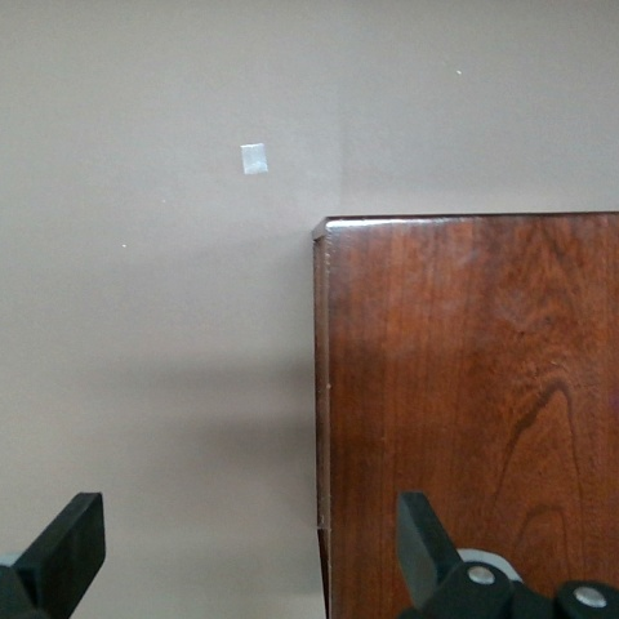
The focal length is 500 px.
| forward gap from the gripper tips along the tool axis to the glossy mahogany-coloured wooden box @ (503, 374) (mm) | 174 |
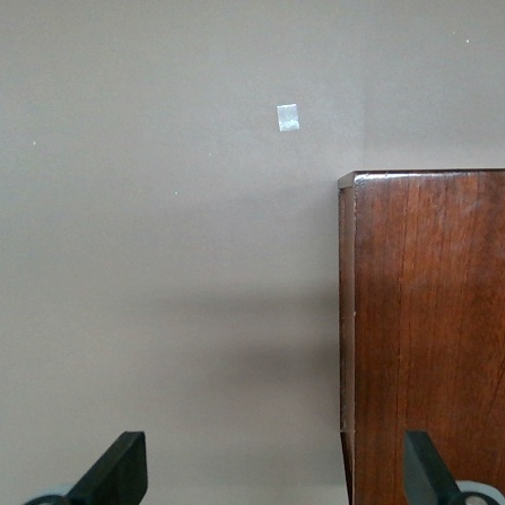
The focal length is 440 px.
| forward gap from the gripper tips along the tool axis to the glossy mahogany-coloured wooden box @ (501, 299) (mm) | 192 |
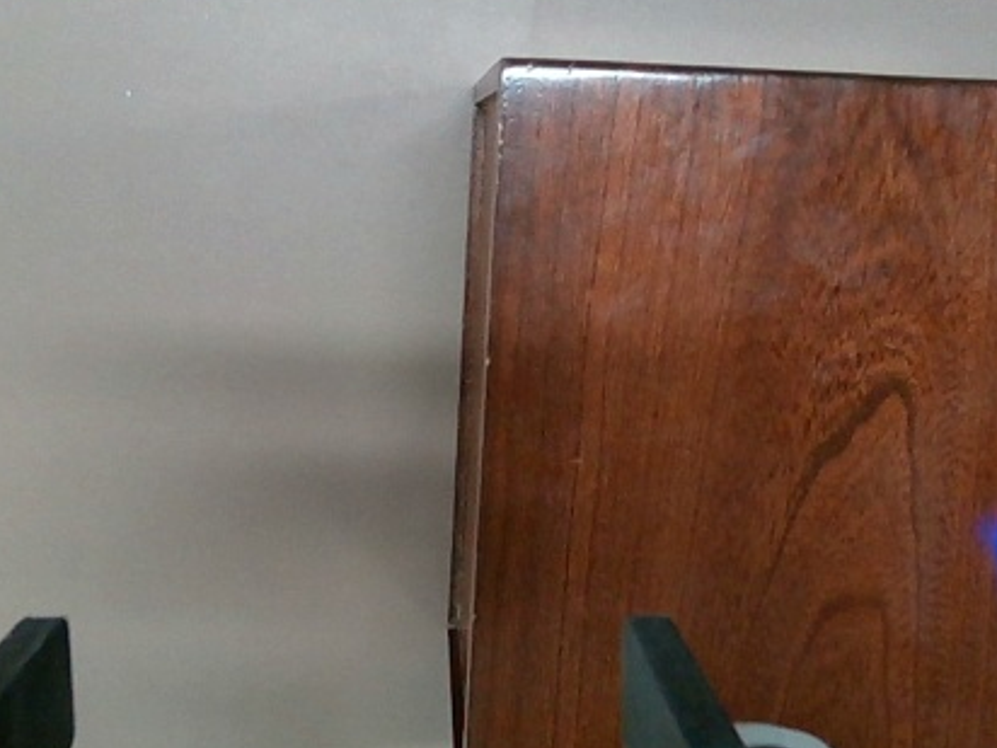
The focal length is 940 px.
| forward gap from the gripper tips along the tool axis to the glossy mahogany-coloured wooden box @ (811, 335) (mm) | 193 |
